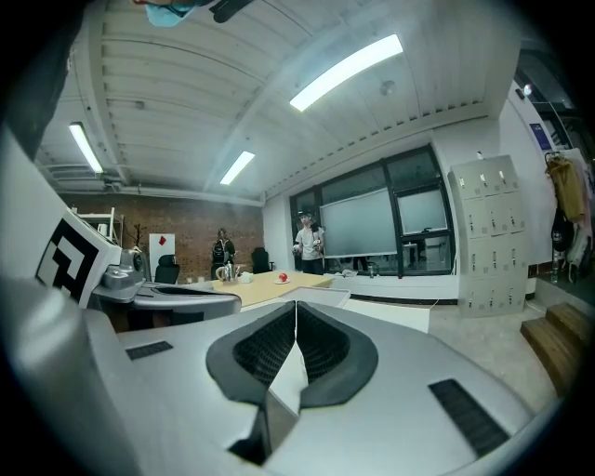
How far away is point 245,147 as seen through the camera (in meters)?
2.198

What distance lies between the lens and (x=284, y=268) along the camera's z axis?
3.820 meters

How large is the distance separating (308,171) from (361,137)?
4.542 feet

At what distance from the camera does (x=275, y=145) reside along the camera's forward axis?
227.3cm

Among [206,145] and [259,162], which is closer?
[206,145]

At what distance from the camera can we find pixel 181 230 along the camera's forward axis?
2878mm

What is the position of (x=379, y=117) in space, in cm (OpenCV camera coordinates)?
(126.1, -178.5, 160.9)

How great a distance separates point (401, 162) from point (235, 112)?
2842 millimetres

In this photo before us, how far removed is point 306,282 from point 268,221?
3.395 m

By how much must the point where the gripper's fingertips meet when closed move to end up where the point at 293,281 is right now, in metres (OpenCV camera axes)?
(-0.035, 0.409, 1.212)

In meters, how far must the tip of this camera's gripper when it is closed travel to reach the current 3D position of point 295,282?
1.253

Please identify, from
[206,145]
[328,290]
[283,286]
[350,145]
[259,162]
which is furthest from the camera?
[259,162]

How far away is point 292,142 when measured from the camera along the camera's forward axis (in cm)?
223.5

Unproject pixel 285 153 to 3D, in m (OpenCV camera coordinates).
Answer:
(-0.233, -1.576, 2.555)

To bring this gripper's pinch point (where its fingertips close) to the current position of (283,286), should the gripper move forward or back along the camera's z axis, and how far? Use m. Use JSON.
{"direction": "forward", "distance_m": 1.044}

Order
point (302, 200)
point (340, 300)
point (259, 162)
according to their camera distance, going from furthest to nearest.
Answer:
1. point (302, 200)
2. point (259, 162)
3. point (340, 300)

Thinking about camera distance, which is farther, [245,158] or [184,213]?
[184,213]

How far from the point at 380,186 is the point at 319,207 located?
1.488 metres

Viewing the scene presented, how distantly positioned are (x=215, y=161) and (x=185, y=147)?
0.586 meters

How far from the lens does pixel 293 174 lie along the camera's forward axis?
3411 mm

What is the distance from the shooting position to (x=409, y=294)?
1739mm

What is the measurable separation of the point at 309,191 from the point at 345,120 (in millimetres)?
2052

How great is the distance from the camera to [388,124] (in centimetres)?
171.5

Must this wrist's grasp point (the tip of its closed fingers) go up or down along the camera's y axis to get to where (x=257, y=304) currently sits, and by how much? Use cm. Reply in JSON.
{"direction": "down", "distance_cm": 37.4}

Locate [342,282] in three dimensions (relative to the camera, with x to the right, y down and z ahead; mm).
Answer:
(863, 935, 2555)

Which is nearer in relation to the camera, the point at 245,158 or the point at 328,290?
the point at 328,290

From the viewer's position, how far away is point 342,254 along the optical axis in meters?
2.989
